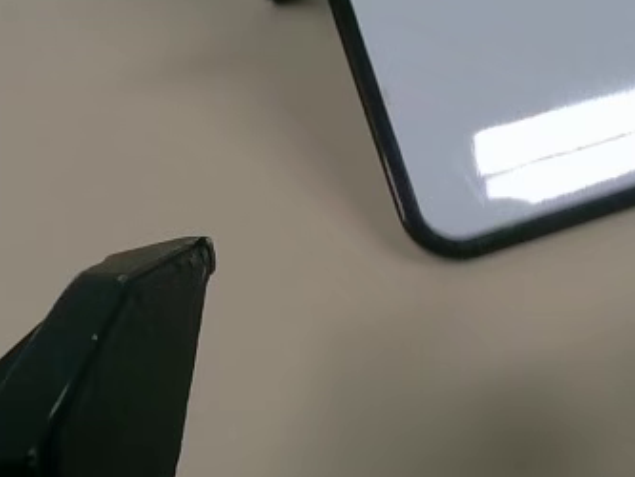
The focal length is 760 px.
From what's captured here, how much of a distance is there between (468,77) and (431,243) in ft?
0.138

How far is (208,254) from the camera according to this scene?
112 mm

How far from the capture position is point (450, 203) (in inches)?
7.02

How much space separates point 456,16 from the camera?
0.183m

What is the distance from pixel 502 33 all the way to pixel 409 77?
2.6cm

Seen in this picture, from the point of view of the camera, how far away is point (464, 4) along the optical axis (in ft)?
0.600

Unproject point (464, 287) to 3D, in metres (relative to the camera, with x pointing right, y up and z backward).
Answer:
(0.037, -0.012, -0.187)

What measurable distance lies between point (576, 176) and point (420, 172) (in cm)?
3.8

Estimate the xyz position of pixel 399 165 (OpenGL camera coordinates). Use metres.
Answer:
(0.020, 0.018, -0.180)

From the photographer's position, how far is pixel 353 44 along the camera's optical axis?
184 mm

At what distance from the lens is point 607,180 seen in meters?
0.177

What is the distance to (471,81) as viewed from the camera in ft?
0.595

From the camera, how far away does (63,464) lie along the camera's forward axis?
6.4cm

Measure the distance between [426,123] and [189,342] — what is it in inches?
3.99

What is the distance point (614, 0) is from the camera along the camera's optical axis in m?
0.182

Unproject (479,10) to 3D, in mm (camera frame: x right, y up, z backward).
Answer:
(40, 57, -183)
